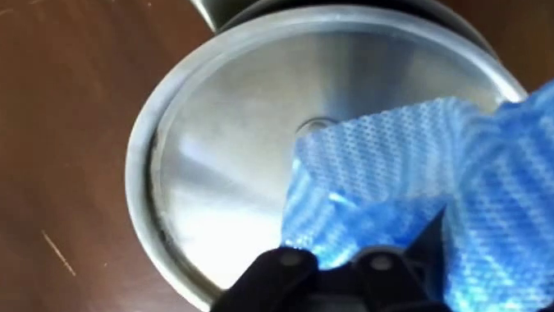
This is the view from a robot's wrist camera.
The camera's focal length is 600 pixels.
(1) From where the camera stands, is the desk at (41, 104) or the silver lid at (270, 104) closer?
Solution: The silver lid.
(2) The spot at pixel (498, 181) and the spot at pixel (49, 223): which of them is farther from the lens?
Solution: The spot at pixel (49, 223).
(3) please estimate depth for the spot at pixel (116, 49)
I need it in cm. A rough figure will do.
Solution: 35 centimetres.
(4) Find the depth of the spot at pixel (6, 204). I need it in cm. A rough figure will do.
Solution: 40 centimetres.
(5) Please give distance of the desk at (41, 104) from the silver lid at (270, 104). I need it in cm. A rough figure will do.
Solution: 17 centimetres.
(6) Estimate the distance between the camera and the spot at pixel (3, 202). I need it in cm. A rough figure will do.
Solution: 40 centimetres.
(7) Find which of the spot at pixel (251, 236) and the spot at pixel (98, 286) lies farther from the camera.
Solution: The spot at pixel (98, 286).
(8) Please determine how far apart the spot at pixel (116, 49) and the spot at pixel (3, 202) are. I need it in cm. A rough figure will do.
Solution: 13 centimetres.
